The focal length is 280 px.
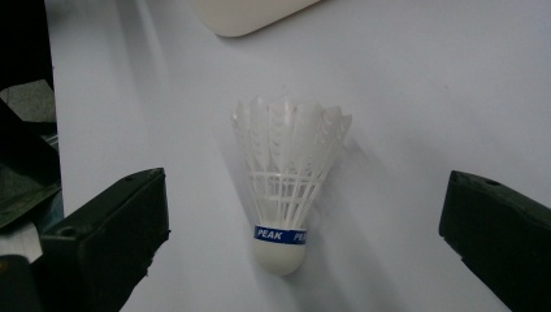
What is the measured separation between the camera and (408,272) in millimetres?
135

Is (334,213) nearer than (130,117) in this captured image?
Yes

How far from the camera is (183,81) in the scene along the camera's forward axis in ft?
0.73

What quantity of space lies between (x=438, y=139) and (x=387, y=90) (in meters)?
0.04

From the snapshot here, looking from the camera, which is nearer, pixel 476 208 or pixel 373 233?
pixel 476 208

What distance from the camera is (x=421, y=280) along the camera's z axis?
13.3 cm

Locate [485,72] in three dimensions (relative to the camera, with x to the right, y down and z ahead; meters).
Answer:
(0.131, -0.052, 0.174)

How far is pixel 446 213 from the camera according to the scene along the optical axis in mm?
82

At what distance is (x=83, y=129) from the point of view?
22.3 centimetres

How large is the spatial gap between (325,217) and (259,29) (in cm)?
16.3

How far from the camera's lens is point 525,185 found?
14.1cm

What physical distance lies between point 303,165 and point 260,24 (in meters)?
0.14

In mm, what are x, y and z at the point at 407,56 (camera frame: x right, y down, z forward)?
(90, -67, 191)

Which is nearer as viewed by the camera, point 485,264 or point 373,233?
point 485,264

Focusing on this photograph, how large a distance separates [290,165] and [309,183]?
13 mm

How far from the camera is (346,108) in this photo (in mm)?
182

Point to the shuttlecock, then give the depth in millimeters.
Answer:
[282, 181], 130 millimeters

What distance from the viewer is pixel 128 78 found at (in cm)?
23.8
